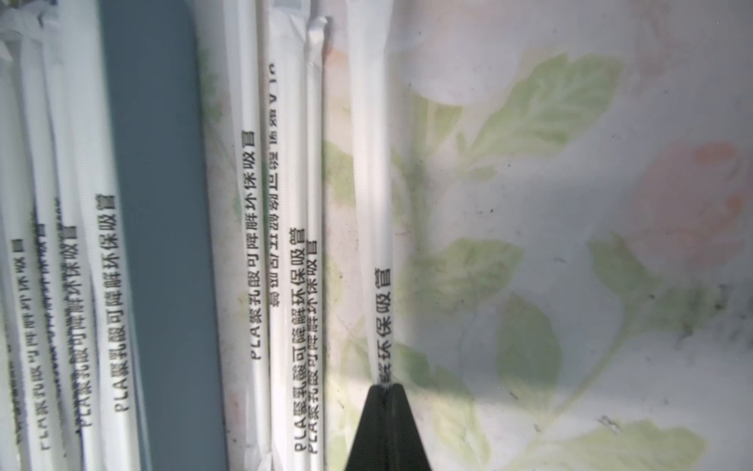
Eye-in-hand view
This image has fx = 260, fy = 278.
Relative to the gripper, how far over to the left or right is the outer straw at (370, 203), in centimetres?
left: 0.3 centimeters
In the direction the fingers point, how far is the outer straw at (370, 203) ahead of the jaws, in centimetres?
3.1 centimeters
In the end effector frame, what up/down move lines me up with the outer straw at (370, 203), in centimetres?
up: 5.6 centimeters
